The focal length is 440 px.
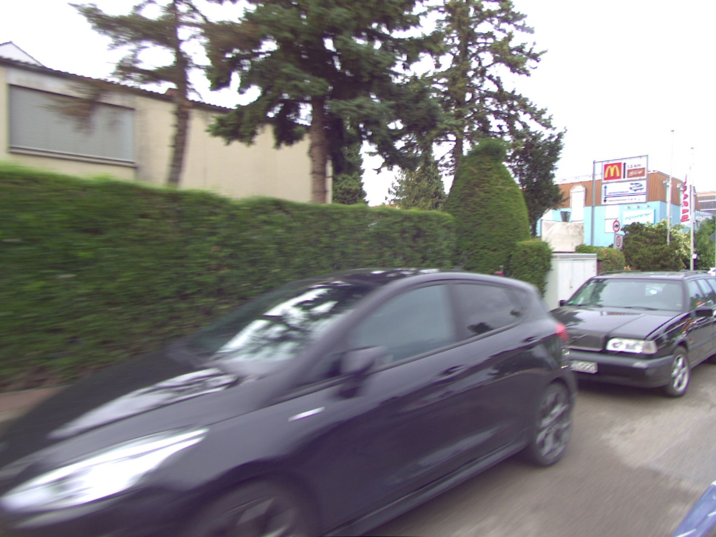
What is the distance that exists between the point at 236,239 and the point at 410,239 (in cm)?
312

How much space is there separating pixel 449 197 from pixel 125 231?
7.52 m

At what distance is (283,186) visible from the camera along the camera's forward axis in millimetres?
16442

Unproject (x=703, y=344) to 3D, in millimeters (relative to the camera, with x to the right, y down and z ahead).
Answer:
(4391, 932, 5528)

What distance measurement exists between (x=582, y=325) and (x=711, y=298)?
248cm

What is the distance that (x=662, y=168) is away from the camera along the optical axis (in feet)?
155

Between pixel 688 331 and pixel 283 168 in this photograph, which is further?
pixel 283 168

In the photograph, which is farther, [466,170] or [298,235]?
[466,170]

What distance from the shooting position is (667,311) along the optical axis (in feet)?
17.6

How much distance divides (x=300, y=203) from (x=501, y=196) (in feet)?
18.1

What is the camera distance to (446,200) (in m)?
10.9

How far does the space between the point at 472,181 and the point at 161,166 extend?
951cm

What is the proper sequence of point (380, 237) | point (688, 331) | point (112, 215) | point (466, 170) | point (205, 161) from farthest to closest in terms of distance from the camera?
point (205, 161), point (466, 170), point (380, 237), point (688, 331), point (112, 215)

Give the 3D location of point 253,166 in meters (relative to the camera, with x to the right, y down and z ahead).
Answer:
(-3.67, -3.46, 15.72)

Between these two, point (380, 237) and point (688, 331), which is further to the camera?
point (380, 237)

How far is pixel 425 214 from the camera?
24.5 feet

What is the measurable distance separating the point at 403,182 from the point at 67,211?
3496 centimetres

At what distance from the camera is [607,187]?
1337cm

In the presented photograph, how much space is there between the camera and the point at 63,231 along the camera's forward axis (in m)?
4.34

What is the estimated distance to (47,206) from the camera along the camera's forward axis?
4262 millimetres

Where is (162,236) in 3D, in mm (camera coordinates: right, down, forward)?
(-2134, -343, 4912)

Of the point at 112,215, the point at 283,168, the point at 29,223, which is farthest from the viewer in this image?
the point at 283,168

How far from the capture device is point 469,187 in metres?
10.1
